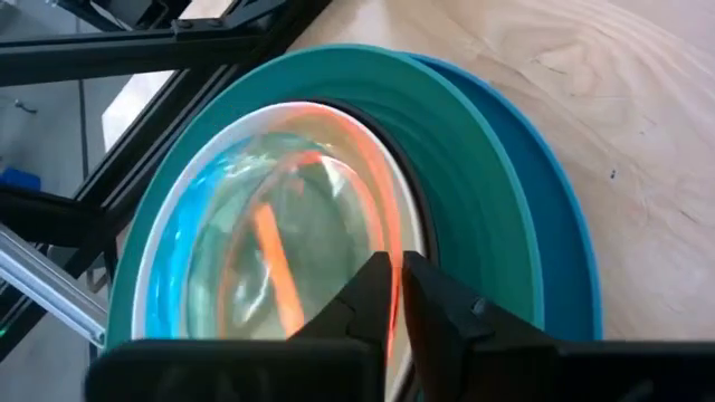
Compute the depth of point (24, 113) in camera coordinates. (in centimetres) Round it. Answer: 309 cm
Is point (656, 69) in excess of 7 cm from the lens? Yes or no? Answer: yes
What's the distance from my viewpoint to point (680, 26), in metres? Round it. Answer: 0.14 m
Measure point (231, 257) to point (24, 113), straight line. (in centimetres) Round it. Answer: 415 cm
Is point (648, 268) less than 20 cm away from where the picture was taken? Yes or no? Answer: yes
